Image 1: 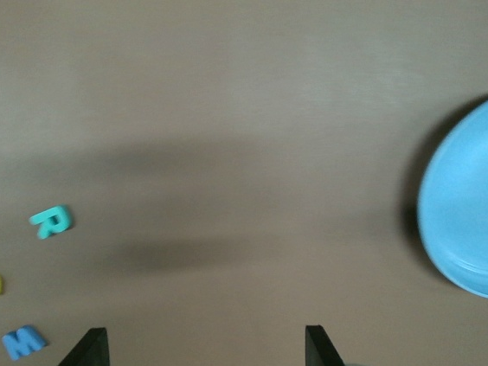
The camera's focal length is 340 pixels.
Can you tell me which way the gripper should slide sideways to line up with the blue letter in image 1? left
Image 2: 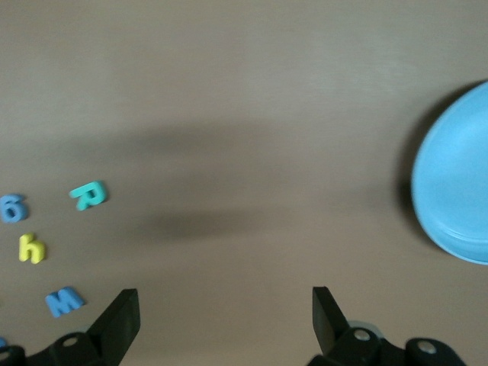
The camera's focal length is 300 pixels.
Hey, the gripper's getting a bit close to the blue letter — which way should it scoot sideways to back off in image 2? right
